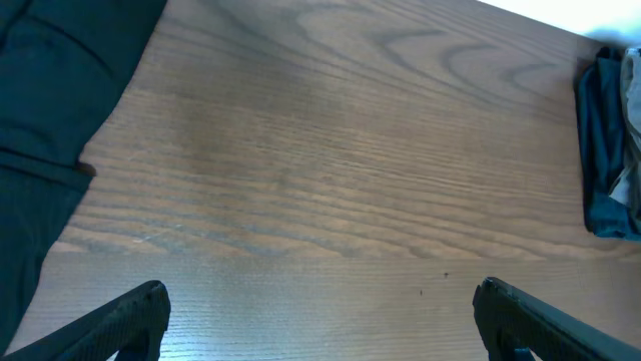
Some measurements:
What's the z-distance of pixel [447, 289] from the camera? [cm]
36.5 cm
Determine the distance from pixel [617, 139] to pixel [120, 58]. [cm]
59.9 cm
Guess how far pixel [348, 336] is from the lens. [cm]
31.9 cm
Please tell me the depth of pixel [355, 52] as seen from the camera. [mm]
372 mm
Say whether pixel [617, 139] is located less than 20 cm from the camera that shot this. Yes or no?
no
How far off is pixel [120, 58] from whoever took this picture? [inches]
11.2 in
